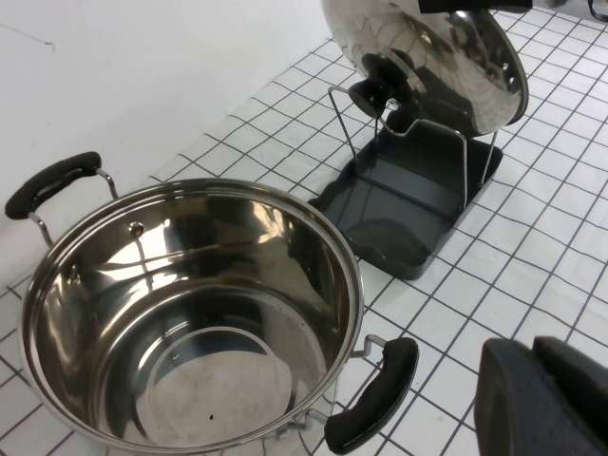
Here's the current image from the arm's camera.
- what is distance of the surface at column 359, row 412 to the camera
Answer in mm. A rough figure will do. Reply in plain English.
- The surface at column 359, row 412 has a depth from the camera of 318 mm.
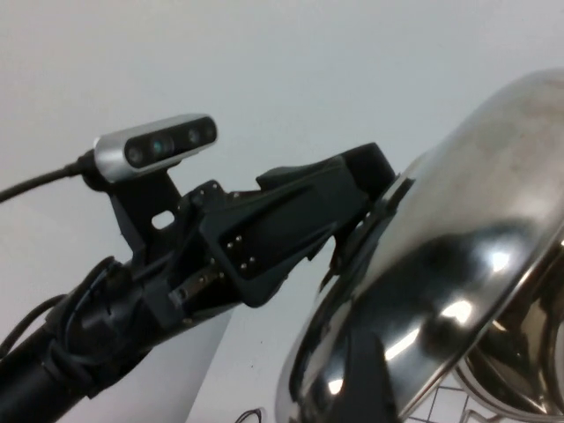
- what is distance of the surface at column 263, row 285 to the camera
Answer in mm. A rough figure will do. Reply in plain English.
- The surface at column 263, row 285 has a depth from the camera of 224 mm.
